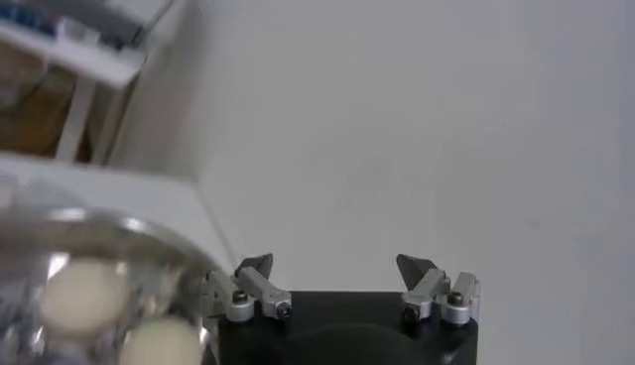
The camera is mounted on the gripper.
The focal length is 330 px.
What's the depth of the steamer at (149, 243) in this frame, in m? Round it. 0.40
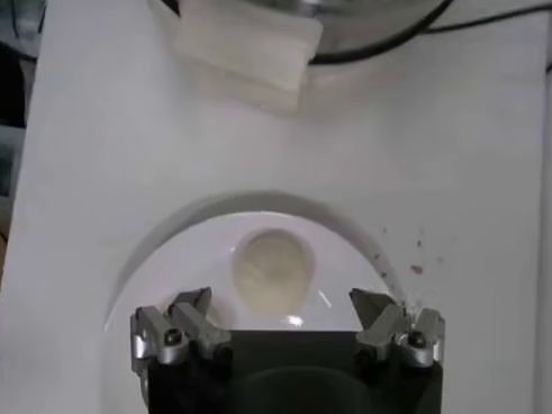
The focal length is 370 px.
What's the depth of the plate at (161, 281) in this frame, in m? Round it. 0.37
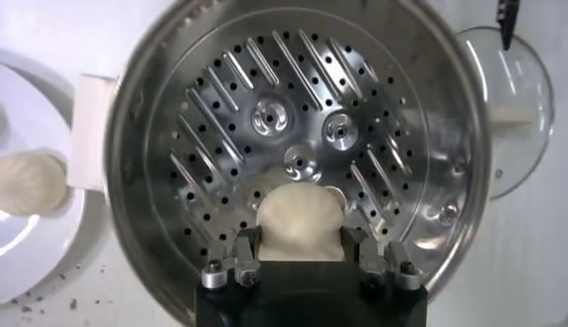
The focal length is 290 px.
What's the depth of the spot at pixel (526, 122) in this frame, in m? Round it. 0.43
